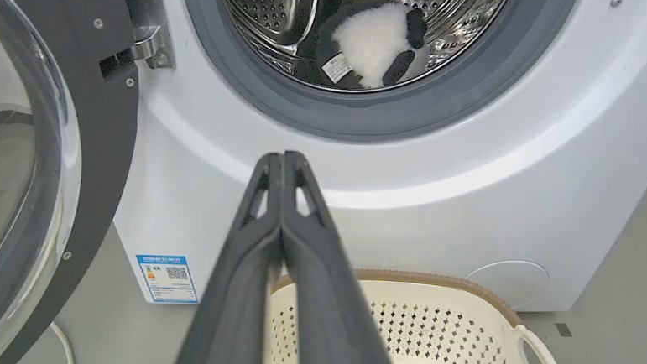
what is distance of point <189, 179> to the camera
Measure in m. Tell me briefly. The range from the camera to point <189, 179> is 0.451 m.
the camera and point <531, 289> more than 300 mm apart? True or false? true
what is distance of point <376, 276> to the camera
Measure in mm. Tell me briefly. Looking through the camera, point <376, 276> is about 518 mm away.
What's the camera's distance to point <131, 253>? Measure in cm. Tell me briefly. The distance from the camera to point <131, 253> is 53.2 cm.
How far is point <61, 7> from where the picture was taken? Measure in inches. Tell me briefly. The depth of point <61, 7> is 9.8 in.
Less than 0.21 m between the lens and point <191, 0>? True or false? false
